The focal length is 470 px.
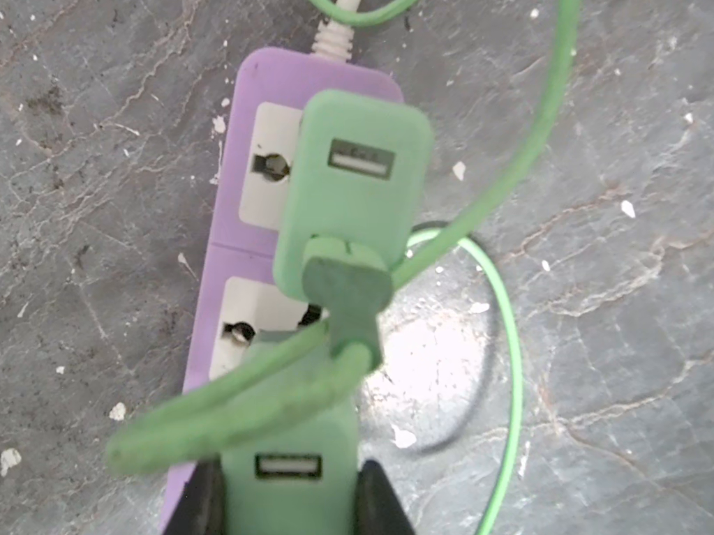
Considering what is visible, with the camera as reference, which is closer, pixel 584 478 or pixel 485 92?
pixel 485 92

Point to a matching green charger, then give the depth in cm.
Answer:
[353,185], 9.0 cm

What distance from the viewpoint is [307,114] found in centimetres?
8.7

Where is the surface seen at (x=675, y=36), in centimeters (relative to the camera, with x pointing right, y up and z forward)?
(10.3, 7.2, 16.1)

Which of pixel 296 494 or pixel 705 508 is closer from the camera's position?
pixel 296 494

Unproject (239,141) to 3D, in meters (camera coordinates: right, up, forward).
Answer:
(-0.035, 0.034, 0.130)

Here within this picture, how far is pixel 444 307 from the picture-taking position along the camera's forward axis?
17.9cm

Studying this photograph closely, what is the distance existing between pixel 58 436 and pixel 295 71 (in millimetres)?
165

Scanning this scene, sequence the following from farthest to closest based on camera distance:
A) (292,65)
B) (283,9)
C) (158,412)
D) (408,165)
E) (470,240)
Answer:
1. (470,240)
2. (283,9)
3. (292,65)
4. (408,165)
5. (158,412)

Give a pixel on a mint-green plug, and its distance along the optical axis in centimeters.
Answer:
(290, 510), 7.8 centimeters

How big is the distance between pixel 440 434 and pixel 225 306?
9.9 cm

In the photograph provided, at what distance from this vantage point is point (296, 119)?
12.9 centimetres

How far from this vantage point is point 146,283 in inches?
6.67

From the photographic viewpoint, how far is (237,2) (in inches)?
5.76

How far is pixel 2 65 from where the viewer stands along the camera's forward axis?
0.476ft

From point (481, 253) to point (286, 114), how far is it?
0.086m

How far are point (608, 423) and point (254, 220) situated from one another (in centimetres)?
15.1

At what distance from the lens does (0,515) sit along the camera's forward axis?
19.1 cm

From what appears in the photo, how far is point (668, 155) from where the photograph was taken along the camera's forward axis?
0.171 meters
